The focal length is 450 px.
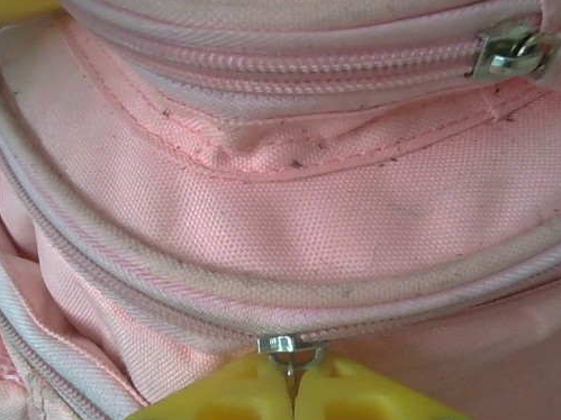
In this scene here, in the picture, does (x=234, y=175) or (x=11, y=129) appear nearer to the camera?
(x=234, y=175)

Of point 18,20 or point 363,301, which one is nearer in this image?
point 363,301

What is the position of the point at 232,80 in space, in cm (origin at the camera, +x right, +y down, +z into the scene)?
(-0.8, -2.2, 7.4)

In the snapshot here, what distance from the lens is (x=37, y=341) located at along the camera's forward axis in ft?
0.359

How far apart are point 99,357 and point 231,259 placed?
1.80 inches

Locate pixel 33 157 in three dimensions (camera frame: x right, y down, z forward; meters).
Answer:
(-0.060, -0.013, 0.107)

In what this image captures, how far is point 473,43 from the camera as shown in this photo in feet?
0.230

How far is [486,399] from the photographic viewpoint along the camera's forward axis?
0.339 feet

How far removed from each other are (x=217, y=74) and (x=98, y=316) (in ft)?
0.211

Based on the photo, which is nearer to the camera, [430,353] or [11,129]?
[430,353]

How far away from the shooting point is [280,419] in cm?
6.4

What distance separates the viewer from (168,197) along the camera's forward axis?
90 millimetres

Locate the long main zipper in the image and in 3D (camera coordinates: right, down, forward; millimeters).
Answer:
(127,282), at (-31, 15, 90)

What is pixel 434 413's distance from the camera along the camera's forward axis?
6.4cm

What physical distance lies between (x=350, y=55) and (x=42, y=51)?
0.322 feet

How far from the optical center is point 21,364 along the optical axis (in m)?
0.118

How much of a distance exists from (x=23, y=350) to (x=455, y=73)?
4.71 inches

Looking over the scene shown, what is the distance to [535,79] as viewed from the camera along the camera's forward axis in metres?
0.078
